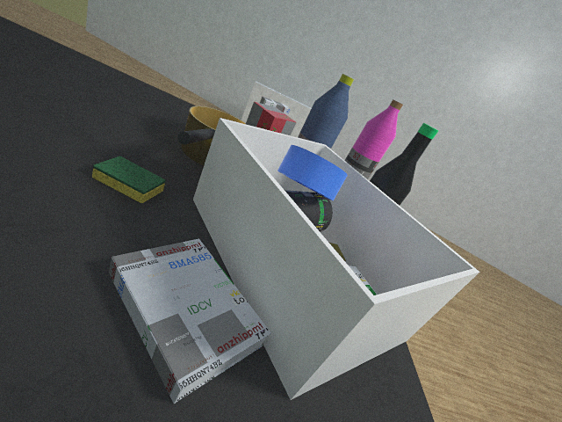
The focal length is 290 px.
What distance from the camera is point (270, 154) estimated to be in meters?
0.574

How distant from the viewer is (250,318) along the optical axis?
13.99 inches

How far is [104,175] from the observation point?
0.478 m

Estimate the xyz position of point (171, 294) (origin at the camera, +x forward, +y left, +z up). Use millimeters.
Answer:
(337, 128, -97)

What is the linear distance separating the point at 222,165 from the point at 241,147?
0.198 feet

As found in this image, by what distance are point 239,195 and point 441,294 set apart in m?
0.301

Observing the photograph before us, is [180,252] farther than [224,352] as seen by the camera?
Yes

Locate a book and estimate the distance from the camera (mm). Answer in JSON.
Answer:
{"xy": [186, 313], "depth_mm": 325}

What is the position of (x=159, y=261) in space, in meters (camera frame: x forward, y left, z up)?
(0.368, 0.156, -0.065)

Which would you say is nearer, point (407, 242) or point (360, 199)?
point (407, 242)

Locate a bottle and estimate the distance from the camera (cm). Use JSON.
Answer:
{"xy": [374, 141], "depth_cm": 77.1}

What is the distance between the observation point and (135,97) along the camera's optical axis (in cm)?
86.8

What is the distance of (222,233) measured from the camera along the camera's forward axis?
0.461m

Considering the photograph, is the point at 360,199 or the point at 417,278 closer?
the point at 417,278

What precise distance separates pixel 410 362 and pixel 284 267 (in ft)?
0.932

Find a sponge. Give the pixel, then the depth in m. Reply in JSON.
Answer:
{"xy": [128, 178], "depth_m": 0.484}

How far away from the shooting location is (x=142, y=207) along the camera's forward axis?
47.9 cm

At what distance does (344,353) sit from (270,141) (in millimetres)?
387

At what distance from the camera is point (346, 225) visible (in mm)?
582

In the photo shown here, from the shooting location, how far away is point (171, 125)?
810 millimetres
